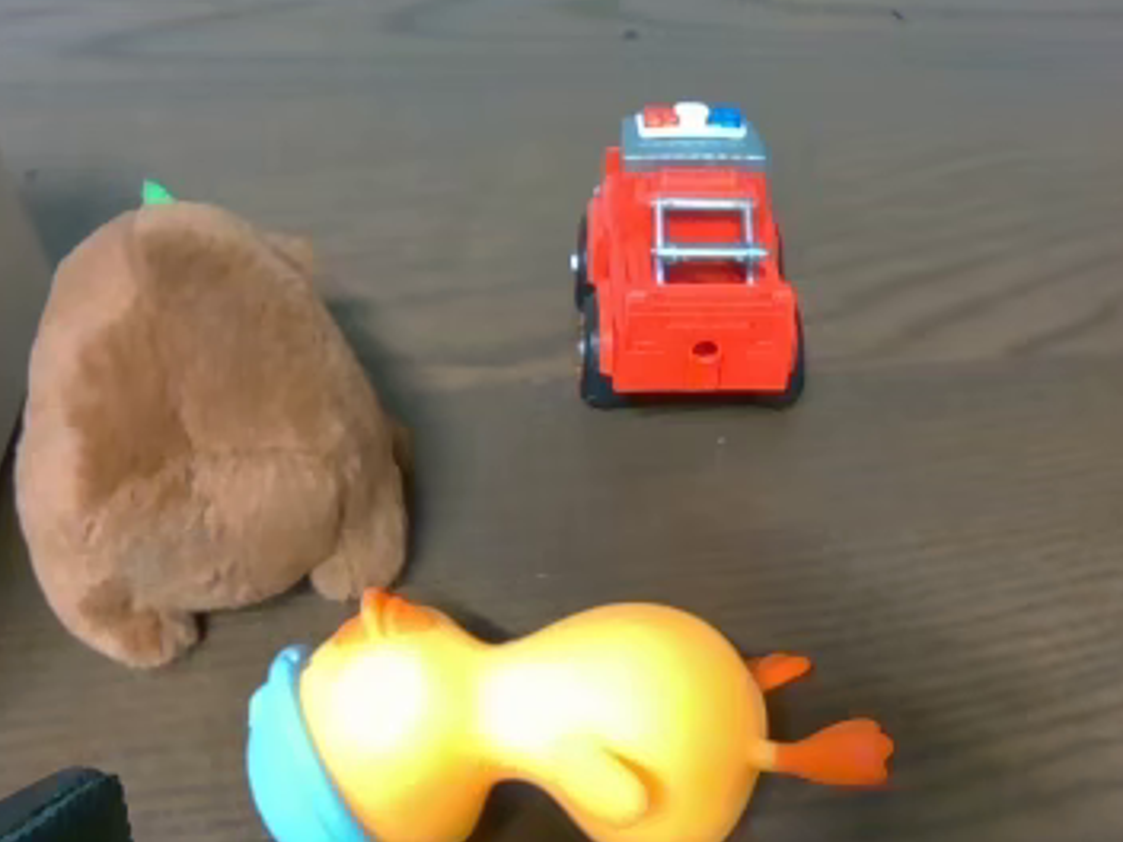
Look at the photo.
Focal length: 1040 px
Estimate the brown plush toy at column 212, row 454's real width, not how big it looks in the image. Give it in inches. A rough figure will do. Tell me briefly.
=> About 3 inches.
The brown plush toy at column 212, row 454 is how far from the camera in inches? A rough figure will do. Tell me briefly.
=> Somewhere near 9 inches.
